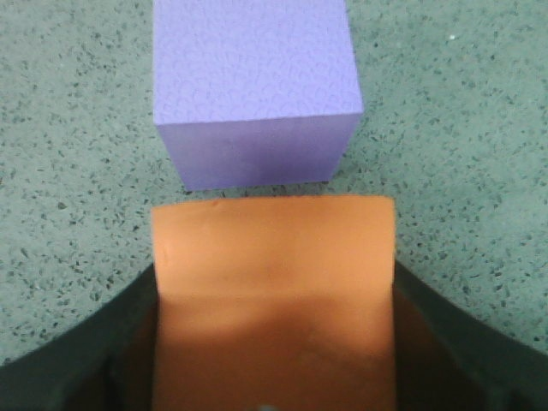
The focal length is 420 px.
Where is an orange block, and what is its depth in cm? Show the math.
Position in the image: (275, 284)
Endpoints: (160, 304), (392, 302)
Size in the image = sqrt((392 - 160)**2 + (304 - 302)**2) = 232 px
True size ~ 5.2 cm
Distance = focal length * true size / size in the image = 420 * 5.2 / 232 = 9.4 cm
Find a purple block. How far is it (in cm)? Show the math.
Position in the image: (259, 106)
Endpoints: (154, 94), (359, 92)
Size in the image = sqrt((359 - 154)**2 + (94 - 92)**2) = 205 px
True size ~ 5.9 cm
Distance = focal length * true size / size in the image = 420 * 5.9 / 205 = 12.1 cm
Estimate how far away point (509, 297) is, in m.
0.163
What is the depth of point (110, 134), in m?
0.180
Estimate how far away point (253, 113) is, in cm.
11.9
